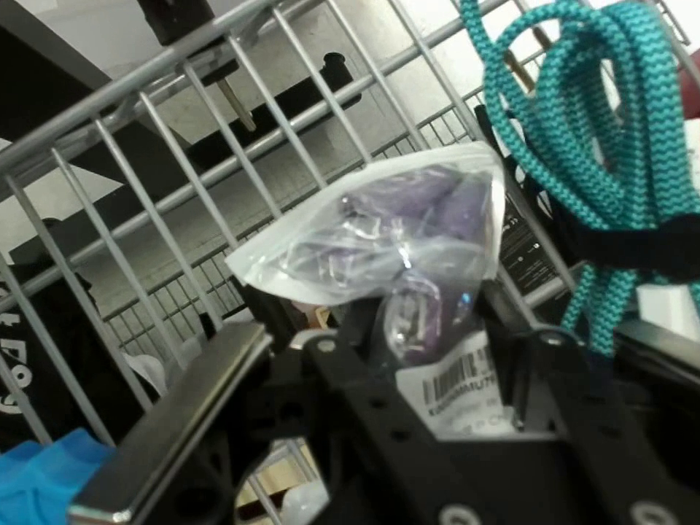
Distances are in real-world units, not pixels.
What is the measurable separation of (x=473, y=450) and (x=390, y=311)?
0.230ft

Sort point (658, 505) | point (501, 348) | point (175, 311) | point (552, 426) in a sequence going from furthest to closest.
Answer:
point (175, 311)
point (501, 348)
point (552, 426)
point (658, 505)

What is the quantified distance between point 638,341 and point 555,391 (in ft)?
0.117

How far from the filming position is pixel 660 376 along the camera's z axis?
0.114 meters

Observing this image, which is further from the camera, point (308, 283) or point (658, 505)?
point (308, 283)

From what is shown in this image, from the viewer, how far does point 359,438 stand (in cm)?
9.3

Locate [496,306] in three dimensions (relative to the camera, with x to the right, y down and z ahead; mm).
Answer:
(40, 12, 148)

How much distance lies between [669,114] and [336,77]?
820 millimetres

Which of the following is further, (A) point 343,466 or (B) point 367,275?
(B) point 367,275

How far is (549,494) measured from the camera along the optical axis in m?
0.084

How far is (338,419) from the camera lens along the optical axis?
0.340 ft

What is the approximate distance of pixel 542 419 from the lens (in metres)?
0.104

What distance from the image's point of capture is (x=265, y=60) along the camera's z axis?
0.924 m

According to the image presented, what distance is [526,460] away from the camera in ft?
0.300

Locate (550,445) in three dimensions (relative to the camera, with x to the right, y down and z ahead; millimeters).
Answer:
(35, 32, 94)

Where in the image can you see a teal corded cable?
(624, 146)

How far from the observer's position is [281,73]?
90.8 centimetres
